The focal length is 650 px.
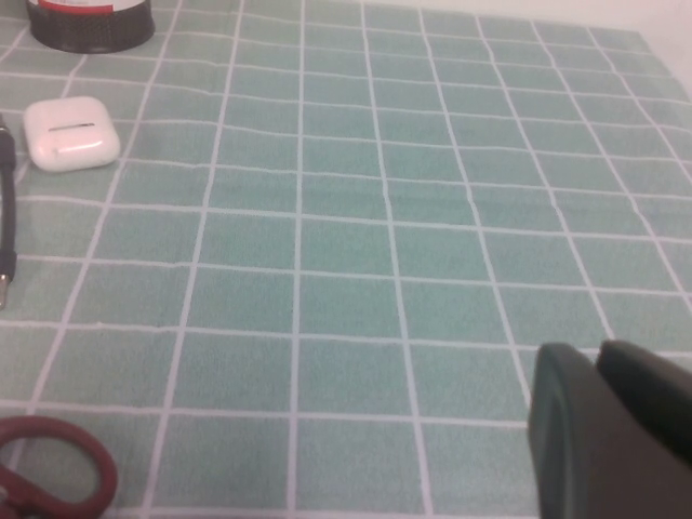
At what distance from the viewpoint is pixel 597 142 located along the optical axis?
0.503m

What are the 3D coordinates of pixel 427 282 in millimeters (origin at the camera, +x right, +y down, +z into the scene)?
(46, 5, 361)

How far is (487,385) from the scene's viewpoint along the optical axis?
311 millimetres

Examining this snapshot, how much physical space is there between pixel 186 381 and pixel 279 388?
42 mm

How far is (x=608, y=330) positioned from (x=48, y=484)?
275mm

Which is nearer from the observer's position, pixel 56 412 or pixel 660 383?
pixel 660 383

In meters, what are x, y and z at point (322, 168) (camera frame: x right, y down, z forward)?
(-0.014, -0.070, 0.437)

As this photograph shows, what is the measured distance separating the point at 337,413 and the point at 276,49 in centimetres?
38.4

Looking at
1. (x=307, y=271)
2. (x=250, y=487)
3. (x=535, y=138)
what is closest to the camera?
(x=250, y=487)

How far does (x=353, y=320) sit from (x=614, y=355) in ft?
0.740

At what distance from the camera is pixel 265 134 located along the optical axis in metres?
0.463

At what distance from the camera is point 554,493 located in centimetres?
10.8

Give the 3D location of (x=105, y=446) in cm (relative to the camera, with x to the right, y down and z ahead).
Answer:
(-9.6, 6.9, 26.6)

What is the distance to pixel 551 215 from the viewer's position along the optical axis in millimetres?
422

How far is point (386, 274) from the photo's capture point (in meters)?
0.363

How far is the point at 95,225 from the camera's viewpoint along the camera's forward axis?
0.369m

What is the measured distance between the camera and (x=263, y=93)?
50.7cm

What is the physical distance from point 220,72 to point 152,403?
1.068 feet

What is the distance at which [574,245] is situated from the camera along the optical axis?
0.402 metres

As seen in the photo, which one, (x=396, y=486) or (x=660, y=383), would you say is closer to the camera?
(x=660, y=383)

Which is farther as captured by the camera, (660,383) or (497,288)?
(497,288)

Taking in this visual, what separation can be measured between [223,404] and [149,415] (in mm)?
31

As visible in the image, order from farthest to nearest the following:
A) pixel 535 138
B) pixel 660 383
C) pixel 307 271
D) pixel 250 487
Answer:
pixel 535 138, pixel 307 271, pixel 250 487, pixel 660 383
